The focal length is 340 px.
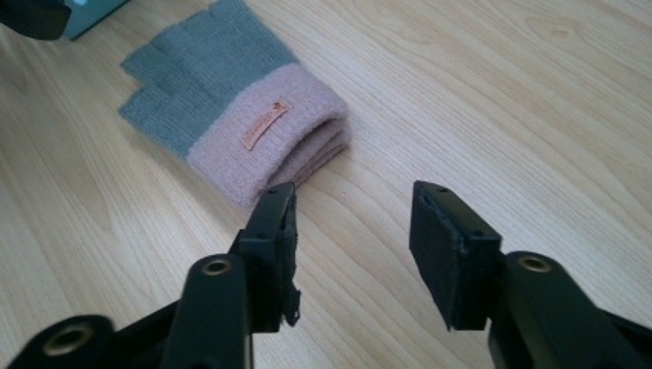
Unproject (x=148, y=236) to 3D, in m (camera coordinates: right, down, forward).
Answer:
(-0.104, 0.031, 0.196)

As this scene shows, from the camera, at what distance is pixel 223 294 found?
6.1cm

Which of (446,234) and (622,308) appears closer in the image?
(446,234)

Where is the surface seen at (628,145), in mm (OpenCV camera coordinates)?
(172, -22, 189)

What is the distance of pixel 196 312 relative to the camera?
0.056 meters

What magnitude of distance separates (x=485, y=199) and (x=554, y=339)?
0.147 m

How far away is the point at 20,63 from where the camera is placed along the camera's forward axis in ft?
0.841

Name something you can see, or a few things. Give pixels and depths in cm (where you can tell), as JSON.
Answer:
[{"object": "glove", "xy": [231, 99]}, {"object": "basket", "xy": [89, 16], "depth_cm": 25.5}]

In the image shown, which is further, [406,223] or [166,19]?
[166,19]

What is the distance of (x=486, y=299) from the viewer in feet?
0.239

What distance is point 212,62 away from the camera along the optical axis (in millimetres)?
222

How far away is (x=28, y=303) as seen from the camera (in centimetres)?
19.0

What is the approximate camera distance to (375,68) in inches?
8.78

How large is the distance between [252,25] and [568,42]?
0.211m

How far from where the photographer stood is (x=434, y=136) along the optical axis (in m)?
0.202

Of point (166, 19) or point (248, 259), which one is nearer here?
point (248, 259)

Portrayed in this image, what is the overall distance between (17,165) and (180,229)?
132mm

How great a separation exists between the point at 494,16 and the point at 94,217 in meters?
0.294
